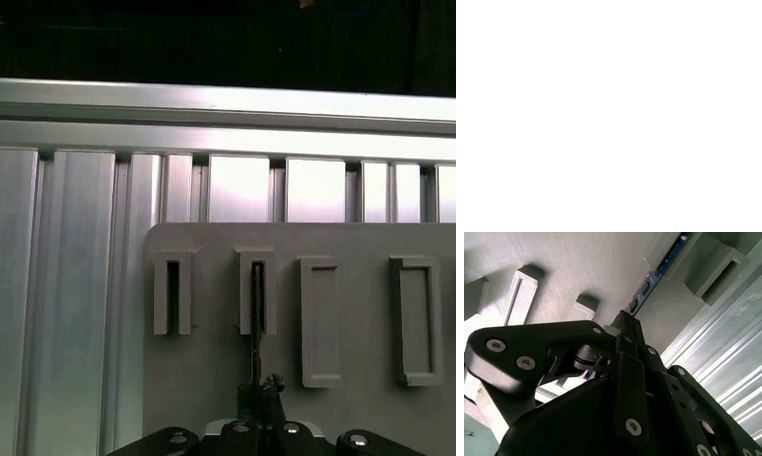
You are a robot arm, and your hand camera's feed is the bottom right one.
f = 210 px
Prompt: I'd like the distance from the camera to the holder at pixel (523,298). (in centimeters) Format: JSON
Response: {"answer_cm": 15.9}

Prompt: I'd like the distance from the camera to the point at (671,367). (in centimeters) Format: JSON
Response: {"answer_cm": 12.6}

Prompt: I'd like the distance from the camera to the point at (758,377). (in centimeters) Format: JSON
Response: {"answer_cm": 21.0}

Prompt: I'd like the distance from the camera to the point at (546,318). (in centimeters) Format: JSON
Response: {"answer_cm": 17.8}

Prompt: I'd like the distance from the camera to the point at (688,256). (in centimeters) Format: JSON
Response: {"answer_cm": 14.6}

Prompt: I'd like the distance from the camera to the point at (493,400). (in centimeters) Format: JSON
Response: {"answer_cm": 6.9}

